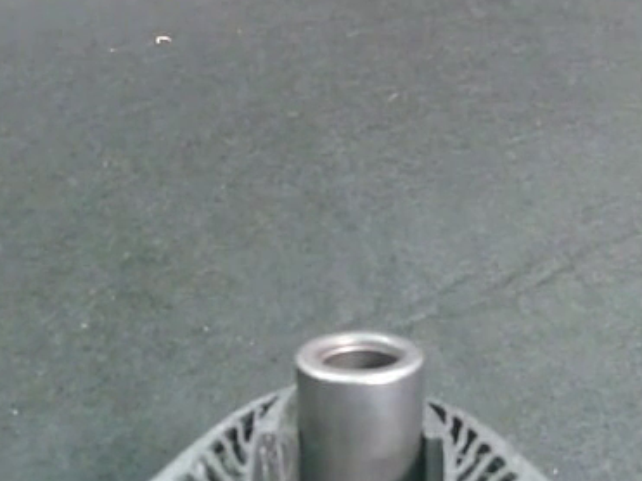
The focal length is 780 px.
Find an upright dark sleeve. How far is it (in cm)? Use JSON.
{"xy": [359, 466], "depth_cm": 11.6}
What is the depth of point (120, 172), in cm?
24.8
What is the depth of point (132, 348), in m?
0.212
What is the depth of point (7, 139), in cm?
25.4
